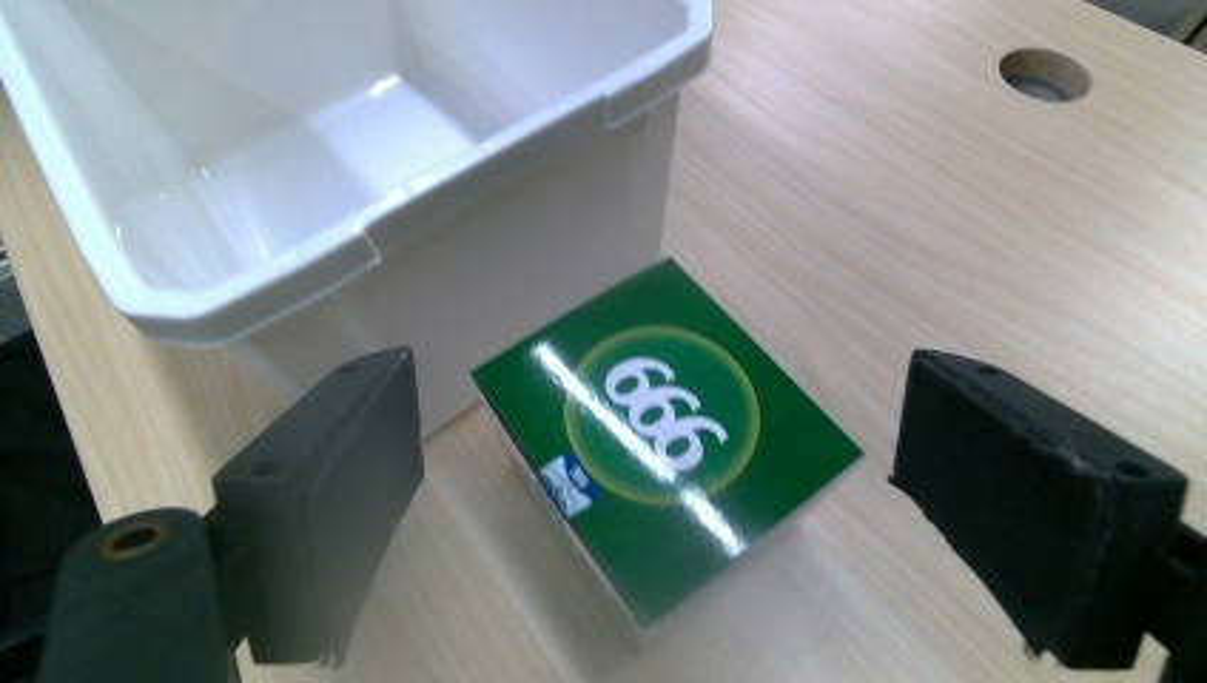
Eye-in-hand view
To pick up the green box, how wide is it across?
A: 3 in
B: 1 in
A
